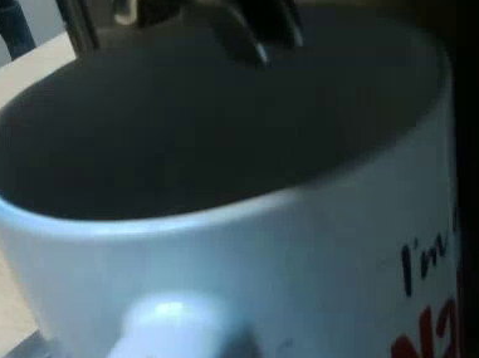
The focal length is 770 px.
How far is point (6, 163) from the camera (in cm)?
12.5
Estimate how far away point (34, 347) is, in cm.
24.5
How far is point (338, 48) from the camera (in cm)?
13.1
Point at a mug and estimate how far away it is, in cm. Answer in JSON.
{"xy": [225, 235], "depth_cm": 9.9}
